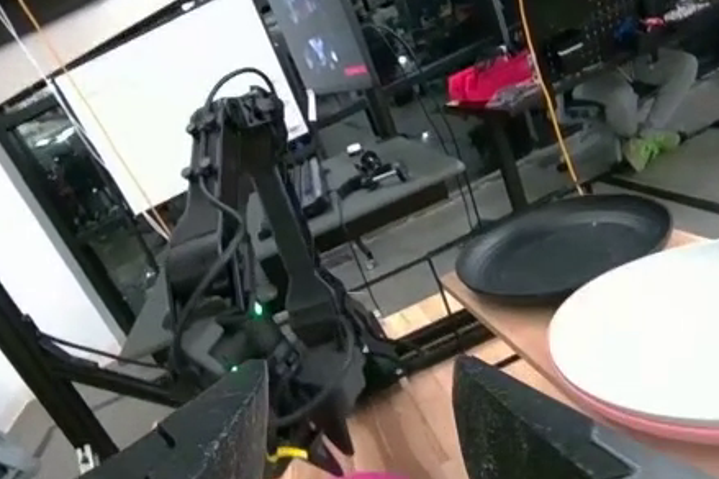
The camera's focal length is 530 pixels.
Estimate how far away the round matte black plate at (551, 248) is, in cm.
50.4
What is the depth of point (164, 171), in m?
3.286
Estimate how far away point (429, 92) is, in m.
3.428
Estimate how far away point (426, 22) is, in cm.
331.7
